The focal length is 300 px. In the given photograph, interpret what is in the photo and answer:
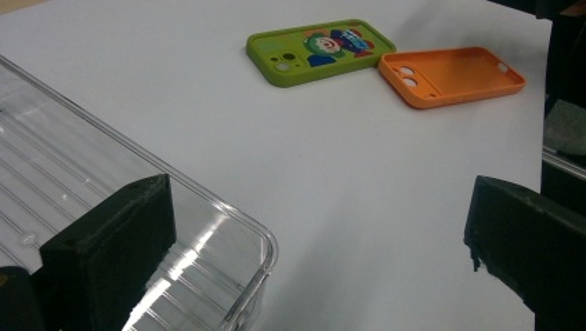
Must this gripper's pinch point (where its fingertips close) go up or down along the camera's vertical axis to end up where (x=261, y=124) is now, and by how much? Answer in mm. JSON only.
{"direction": "up", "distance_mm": 38}

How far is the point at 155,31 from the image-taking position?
305mm

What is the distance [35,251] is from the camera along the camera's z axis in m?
0.158

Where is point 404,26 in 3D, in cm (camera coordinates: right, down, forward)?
(14.4, -17.7, 38.1)

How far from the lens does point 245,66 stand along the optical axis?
0.284 metres

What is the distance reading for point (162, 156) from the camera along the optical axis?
20.7cm

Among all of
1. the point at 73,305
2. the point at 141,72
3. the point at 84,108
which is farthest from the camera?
the point at 141,72

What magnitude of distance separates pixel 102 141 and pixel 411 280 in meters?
0.222

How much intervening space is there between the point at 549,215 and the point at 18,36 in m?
0.391

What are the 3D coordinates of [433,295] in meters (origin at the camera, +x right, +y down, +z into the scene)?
(0.081, 0.075, 0.169)

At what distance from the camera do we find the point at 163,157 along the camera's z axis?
0.676 feet

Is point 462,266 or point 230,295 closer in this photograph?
point 230,295

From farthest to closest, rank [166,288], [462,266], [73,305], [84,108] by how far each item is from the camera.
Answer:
[84,108]
[462,266]
[166,288]
[73,305]

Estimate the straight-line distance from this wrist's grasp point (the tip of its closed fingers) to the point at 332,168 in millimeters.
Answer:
107

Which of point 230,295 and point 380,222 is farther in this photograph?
point 380,222

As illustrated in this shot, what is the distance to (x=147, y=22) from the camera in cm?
31.3

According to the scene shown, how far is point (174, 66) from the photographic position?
0.272 m

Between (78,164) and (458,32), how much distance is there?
44.6 centimetres

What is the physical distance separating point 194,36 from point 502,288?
13.11 inches

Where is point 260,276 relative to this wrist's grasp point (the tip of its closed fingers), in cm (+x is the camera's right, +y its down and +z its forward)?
(-2.8, 5.5, 5.1)

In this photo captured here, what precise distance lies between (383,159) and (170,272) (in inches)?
6.52

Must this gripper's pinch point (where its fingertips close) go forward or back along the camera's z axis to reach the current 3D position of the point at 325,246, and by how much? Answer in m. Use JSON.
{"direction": "forward", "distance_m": 0.068}

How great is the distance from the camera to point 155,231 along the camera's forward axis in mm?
76

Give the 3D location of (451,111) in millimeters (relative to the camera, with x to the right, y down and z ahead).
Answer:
(151, -51, 281)

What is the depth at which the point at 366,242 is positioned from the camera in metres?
0.185

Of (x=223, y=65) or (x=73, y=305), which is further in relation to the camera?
(x=223, y=65)

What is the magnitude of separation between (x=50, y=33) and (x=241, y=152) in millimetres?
232
